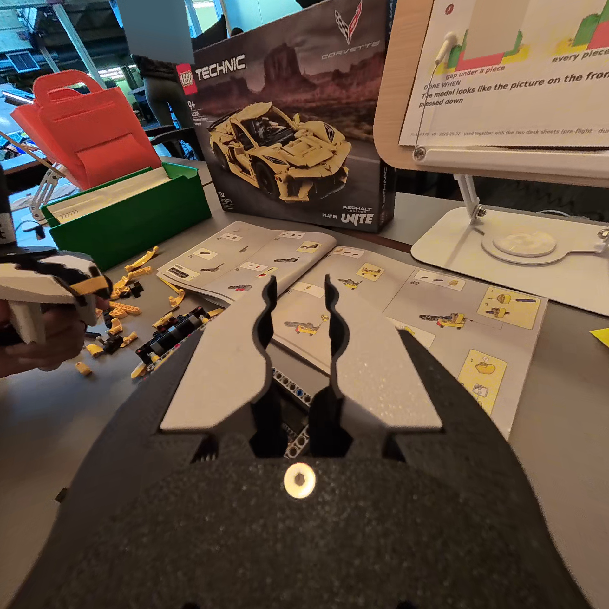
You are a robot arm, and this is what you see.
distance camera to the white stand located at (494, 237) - 33.8 cm
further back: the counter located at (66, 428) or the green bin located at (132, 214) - the green bin
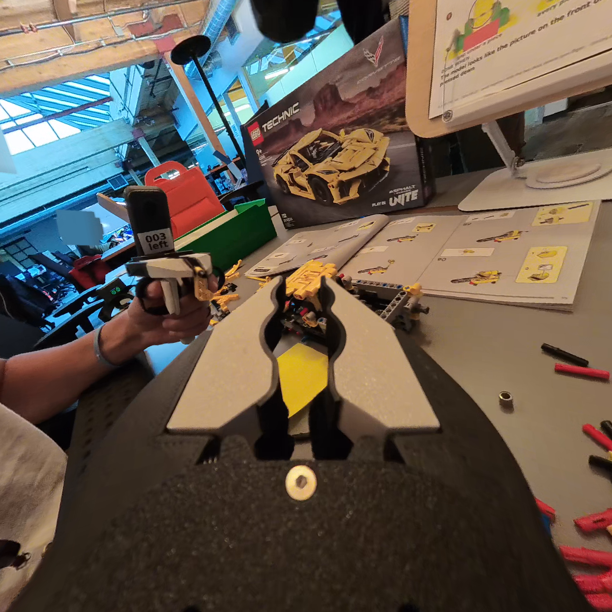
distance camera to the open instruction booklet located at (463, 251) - 31.2 cm
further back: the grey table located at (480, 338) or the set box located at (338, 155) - the set box
